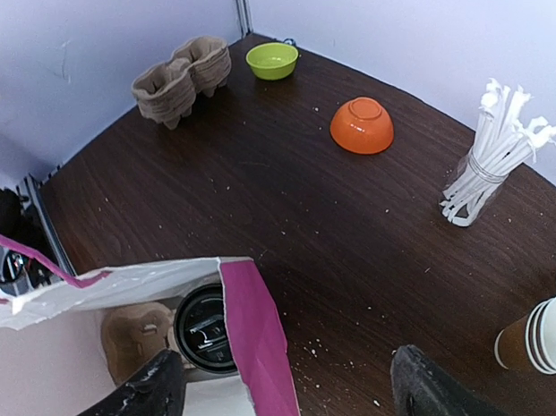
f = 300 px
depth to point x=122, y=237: 0.455 m
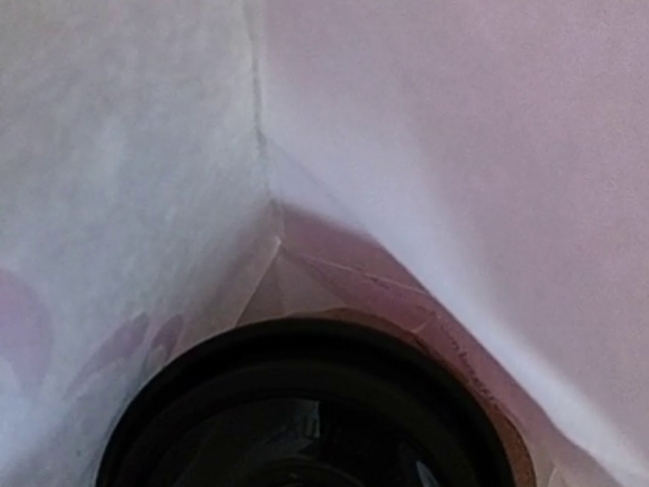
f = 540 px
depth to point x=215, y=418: 0.085 m
